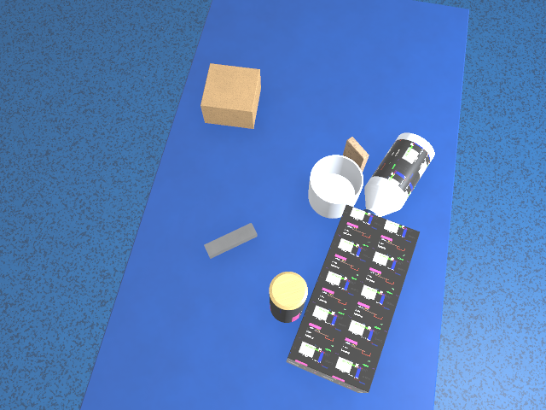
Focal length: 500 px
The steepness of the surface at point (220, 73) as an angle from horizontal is 0°.
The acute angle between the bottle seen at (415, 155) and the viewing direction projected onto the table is 35°.
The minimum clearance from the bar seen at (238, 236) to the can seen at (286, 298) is 4 inches.
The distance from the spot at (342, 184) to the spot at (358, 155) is 3 inches.
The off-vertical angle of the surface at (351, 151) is 1°.
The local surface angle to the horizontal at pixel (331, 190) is 0°.
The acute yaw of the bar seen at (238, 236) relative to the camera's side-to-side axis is 27°.
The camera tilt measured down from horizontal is 69°.
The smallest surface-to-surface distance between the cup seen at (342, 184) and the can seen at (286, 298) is 5 inches.
